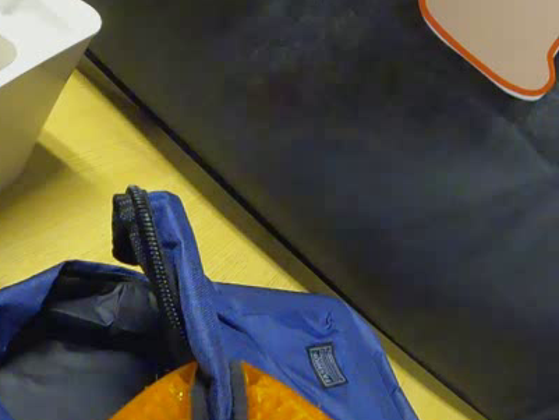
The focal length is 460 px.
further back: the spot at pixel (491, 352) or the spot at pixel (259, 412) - the spot at pixel (491, 352)
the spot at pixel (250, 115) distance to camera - 47 cm
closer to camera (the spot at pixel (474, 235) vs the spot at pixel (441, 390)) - the spot at pixel (474, 235)
